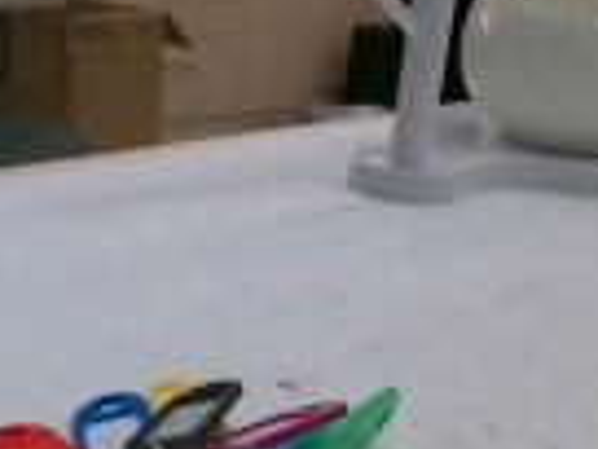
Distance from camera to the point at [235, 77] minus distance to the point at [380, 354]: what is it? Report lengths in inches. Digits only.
115.3

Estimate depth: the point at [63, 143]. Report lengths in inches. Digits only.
52.6

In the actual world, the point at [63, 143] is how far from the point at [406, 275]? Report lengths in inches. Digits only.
39.7

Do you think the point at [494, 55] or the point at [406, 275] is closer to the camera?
point at [406, 275]

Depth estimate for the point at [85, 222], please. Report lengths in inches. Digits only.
16.9

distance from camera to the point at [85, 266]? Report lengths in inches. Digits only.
14.8

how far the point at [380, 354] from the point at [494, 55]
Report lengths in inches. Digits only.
11.7

